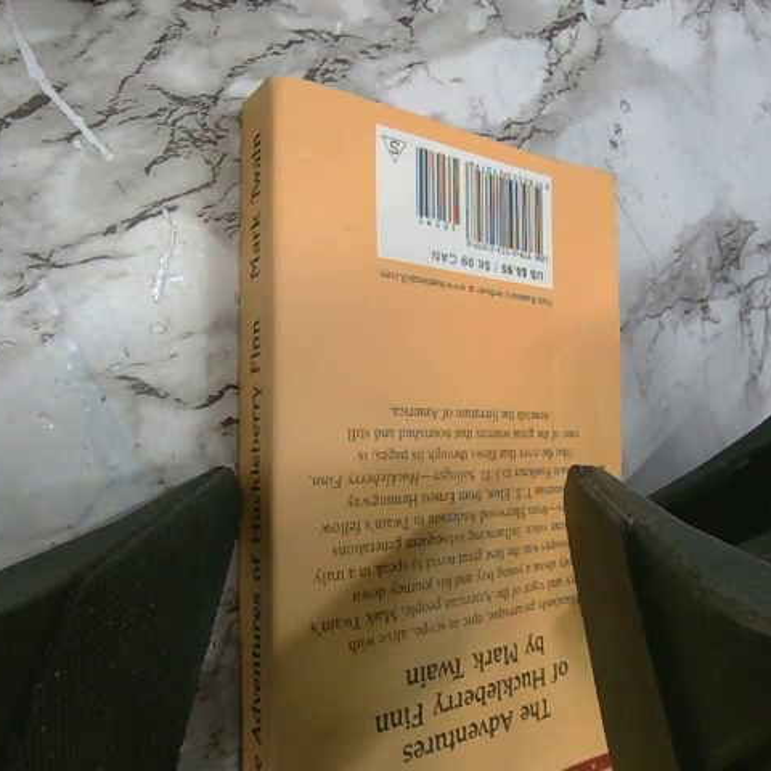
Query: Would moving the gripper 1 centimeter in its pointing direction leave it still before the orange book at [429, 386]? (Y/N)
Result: Y
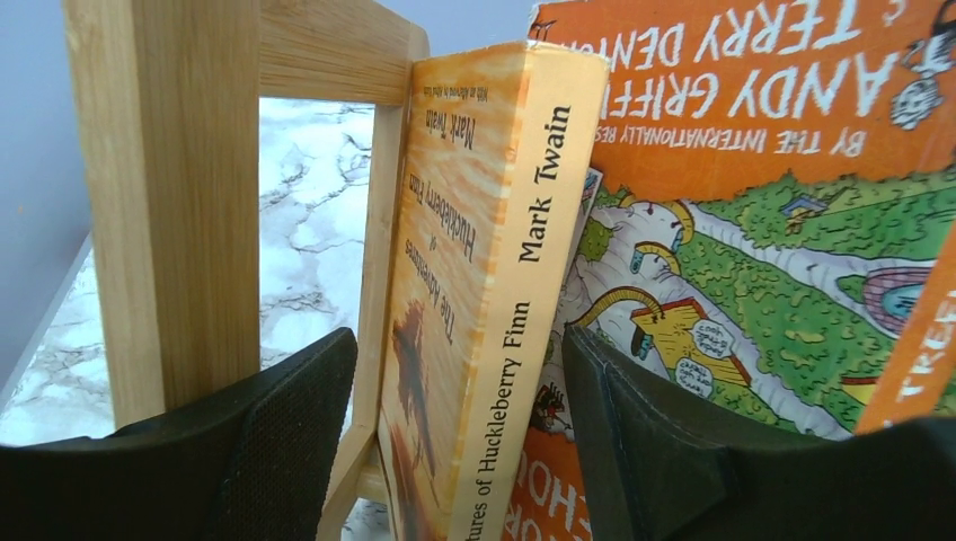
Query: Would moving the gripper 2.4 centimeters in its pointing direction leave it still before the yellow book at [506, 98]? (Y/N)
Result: N
